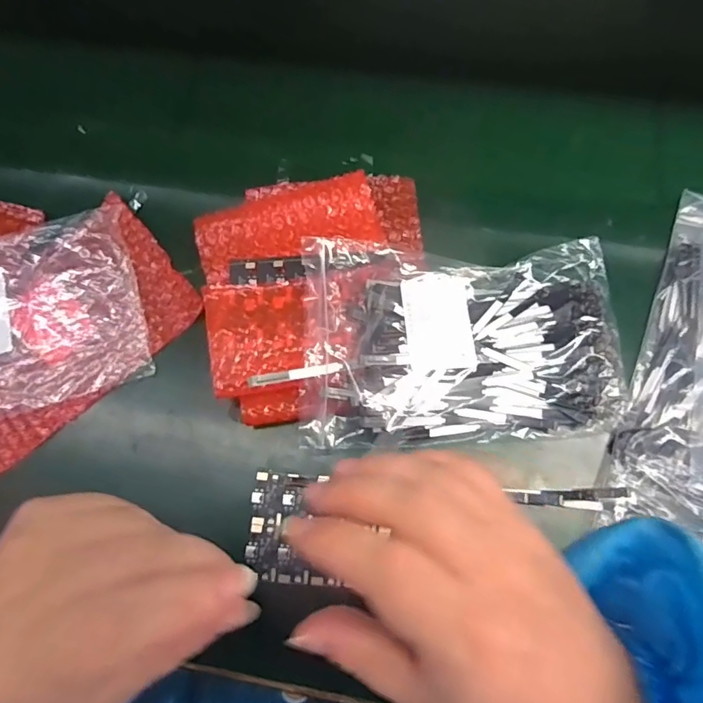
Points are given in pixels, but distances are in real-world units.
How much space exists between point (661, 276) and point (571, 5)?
732mm

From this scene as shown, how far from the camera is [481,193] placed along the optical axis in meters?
1.163

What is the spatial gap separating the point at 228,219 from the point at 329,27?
95.7 centimetres

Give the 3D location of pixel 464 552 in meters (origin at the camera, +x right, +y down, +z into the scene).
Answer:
(0.035, 0.062, 0.153)

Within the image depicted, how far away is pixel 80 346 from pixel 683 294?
0.469 m

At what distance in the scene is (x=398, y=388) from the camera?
0.356m

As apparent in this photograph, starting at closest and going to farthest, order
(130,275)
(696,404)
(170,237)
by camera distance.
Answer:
(696,404), (130,275), (170,237)

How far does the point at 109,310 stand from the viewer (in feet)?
1.311

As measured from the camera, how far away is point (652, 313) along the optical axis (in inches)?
15.21

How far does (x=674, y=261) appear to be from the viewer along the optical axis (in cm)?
38.9

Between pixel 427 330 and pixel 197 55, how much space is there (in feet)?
3.588

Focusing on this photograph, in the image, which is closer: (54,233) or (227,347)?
(227,347)

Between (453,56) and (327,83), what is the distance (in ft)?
1.000

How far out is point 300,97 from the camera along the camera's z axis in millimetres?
1212

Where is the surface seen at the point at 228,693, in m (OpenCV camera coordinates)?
(-0.082, 0.228, 0.332)

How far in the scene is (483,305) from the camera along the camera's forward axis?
0.386 metres

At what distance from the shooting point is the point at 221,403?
38.1 cm

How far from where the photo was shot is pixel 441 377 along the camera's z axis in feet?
1.199

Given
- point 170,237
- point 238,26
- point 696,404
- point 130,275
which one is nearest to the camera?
point 696,404

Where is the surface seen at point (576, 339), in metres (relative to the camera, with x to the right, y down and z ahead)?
(0.165, -0.009, 0.364)

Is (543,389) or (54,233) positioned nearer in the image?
(543,389)

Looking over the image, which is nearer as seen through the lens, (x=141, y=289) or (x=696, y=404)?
(x=696, y=404)

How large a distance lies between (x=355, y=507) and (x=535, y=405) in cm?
23.8
